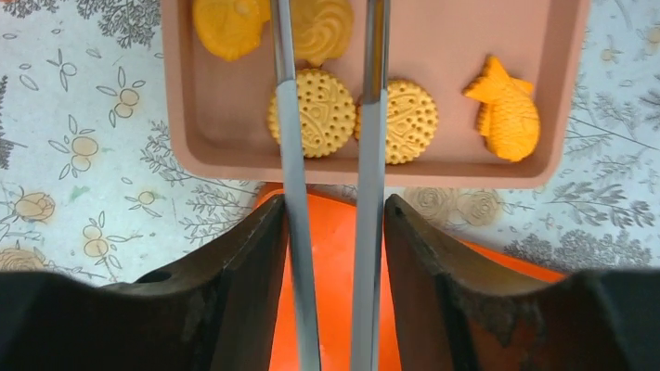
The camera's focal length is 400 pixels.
- Reading the photo left to right like a line of English text, do you come to the fish-shaped cookie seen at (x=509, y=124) before or after the photo's centre?
- after
- A stop to keep the fish-shaped cookie from being dragged toward the gripper should go on which side of the fish-shaped cookie, right or left, in the camera's view?
- left
